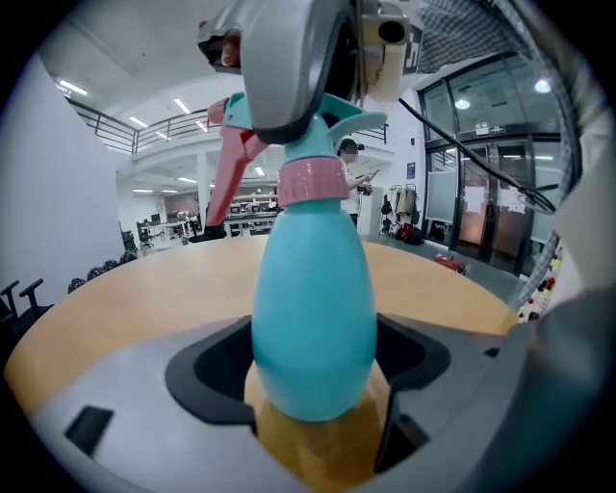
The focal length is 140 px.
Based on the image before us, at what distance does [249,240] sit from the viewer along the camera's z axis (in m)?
0.611
